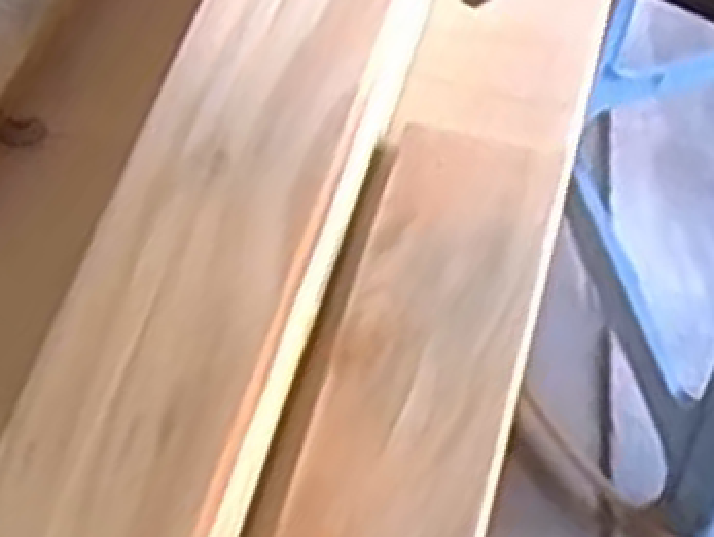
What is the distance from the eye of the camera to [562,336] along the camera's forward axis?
121.6 centimetres

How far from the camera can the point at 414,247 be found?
51.9 cm

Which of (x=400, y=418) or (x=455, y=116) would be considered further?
(x=455, y=116)

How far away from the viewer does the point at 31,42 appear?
1.899 feet

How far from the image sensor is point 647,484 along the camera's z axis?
1136 millimetres

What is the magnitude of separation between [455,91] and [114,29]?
0.139 metres

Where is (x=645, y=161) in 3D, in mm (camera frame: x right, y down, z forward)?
(239, -89, 1235)

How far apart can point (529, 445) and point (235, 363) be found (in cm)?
73.2

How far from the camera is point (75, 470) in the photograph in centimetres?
42.8

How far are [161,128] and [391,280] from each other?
0.092 meters

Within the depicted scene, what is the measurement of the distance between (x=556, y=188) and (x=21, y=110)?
203 mm

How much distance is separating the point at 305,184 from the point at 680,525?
2.294ft

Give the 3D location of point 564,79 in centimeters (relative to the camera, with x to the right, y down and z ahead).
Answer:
(7.9, -7.2, 56.9)

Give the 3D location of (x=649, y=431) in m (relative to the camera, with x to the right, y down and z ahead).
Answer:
(0.224, 0.125, 1.141)

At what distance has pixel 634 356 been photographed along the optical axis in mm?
1128

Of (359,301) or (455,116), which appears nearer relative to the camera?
(359,301)

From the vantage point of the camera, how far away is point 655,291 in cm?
122.9

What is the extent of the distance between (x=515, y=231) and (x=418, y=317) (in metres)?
0.051

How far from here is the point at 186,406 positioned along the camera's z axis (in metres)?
0.444

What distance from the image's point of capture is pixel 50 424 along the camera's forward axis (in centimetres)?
43.5
